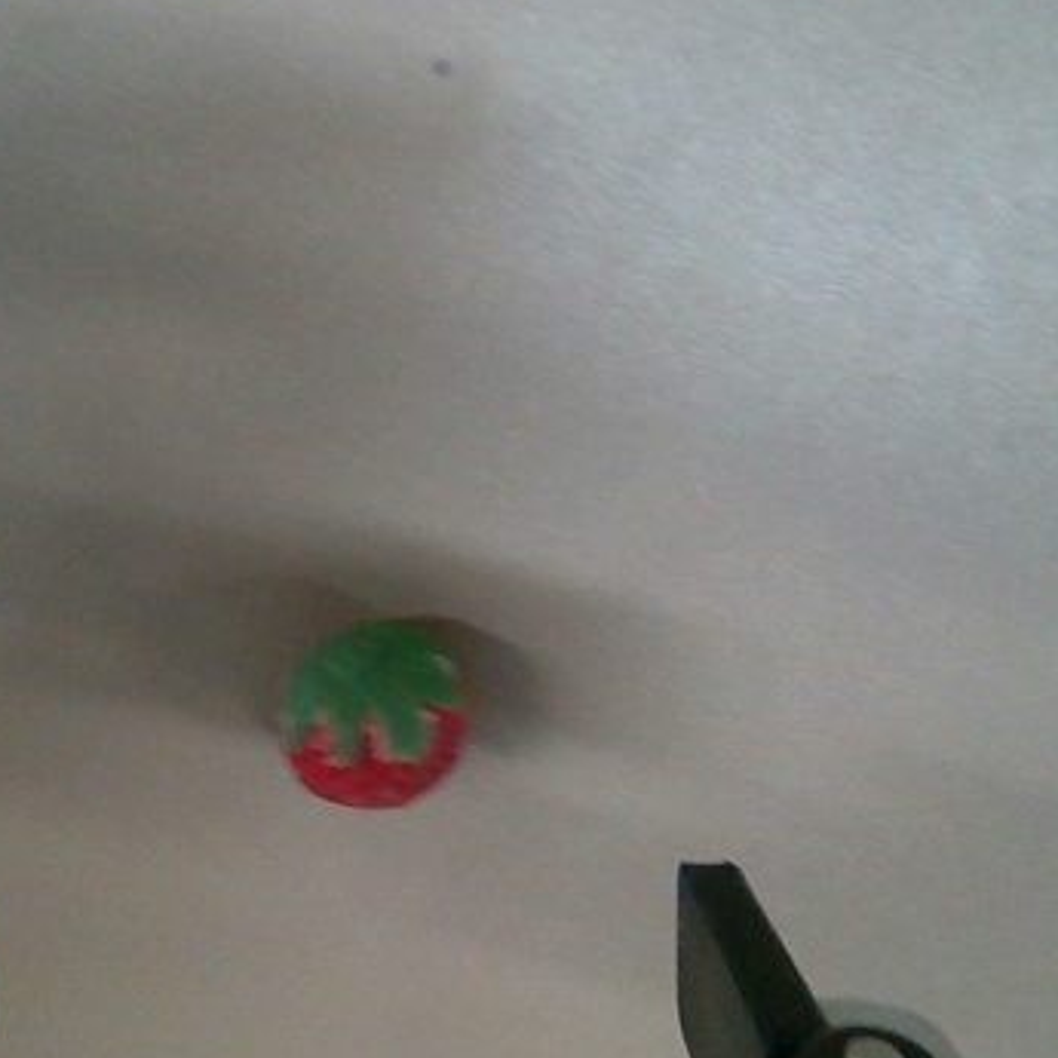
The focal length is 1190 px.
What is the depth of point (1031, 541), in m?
0.20
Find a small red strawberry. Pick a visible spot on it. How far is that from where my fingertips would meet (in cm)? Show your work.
Where the fingertips would meet: at (331, 887), depth ≈ 16.4 cm
Small red strawberry: at (378, 719), depth ≈ 18.9 cm
Ahead = object depth - fingertip depth = 18.9 - 16.4 = 2.5 cm
Right of the fingertips ≈ 0.6 cm
Down from the fingertips ≈ -1.8 cm
Straight-line distance = sqrt(ahead^2 + right^2 + down^2) = sqrt(2.5^2 + 0.6^2 + (-1.8)^2) = 3.1 cm
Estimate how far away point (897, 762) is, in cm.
21.4
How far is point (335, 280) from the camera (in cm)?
19.7
